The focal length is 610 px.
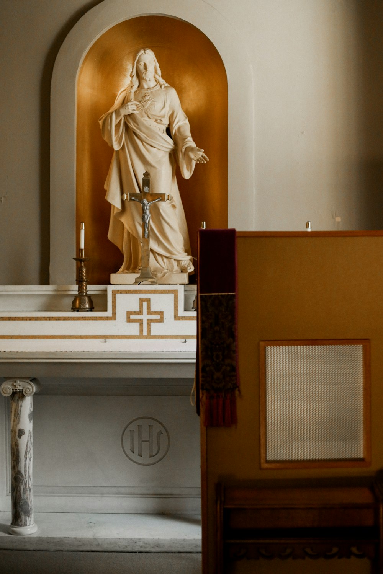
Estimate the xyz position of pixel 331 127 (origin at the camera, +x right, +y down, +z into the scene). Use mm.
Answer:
(996, -1135, 4312)

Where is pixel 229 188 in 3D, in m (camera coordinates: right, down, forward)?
(0.27, -0.69, 4.25)

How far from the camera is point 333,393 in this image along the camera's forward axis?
2205 millimetres

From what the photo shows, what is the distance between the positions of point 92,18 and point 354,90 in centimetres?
195

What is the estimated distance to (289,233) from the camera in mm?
2201

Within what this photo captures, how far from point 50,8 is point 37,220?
1558 mm

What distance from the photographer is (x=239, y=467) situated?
2.17 metres

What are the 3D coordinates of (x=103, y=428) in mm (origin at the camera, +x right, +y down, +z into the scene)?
(-554, 892, 3820)

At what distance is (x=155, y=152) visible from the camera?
4.04m

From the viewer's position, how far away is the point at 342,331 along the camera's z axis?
2205 mm

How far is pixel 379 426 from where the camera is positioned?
2186 mm

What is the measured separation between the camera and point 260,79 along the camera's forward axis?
434 cm

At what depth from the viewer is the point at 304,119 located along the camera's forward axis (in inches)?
170

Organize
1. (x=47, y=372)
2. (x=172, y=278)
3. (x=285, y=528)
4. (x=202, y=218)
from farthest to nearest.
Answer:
(x=202, y=218), (x=172, y=278), (x=47, y=372), (x=285, y=528)

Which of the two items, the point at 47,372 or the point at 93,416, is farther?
the point at 93,416

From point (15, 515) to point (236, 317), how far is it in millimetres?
2015

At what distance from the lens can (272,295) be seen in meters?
2.20

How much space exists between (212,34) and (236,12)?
0.25m

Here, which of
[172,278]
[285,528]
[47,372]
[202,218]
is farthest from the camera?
[202,218]

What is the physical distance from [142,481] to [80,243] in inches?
62.0

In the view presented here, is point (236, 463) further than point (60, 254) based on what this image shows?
No

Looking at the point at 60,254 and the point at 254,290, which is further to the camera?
the point at 60,254

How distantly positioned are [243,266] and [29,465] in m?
1.84
